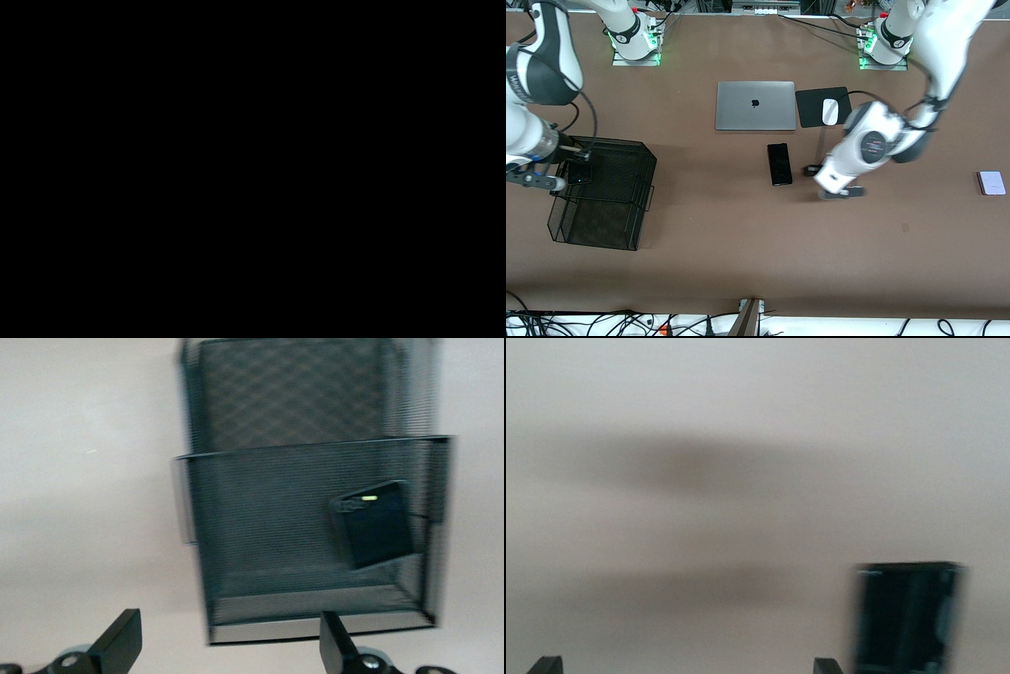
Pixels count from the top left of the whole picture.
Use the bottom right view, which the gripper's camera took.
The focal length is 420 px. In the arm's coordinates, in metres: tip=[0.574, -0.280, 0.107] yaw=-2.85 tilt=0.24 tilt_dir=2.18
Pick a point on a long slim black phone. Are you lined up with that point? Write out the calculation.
Long slim black phone: pixel (903, 646)
Where the gripper would land: (685, 551)
Error right in the image ≈ 0.131 m
Error up in the image ≈ -0.054 m
Image right, in the arm's axes = (cos(yaw), sin(yaw)) = (cos(-2.85), sin(-2.85)) = (-0.958, -0.287)
Image up, in the arm's axes = (-sin(yaw), cos(yaw)) = (0.287, -0.958)
Move = error right * image right + error up * image up = 0.131 * (-0.958, -0.287) + (-0.054) * (0.287, -0.958) = (-0.141, 0.014) m
Goal = tip + move = (0.574, -0.280) + (-0.141, 0.014) = (0.433, -0.266) m
Distance to move = sqrt((-0.141)^2 + 0.014^2) = 0.142 m
Lined up (within 0.02 m)? 0.142 >= 0.02, so no
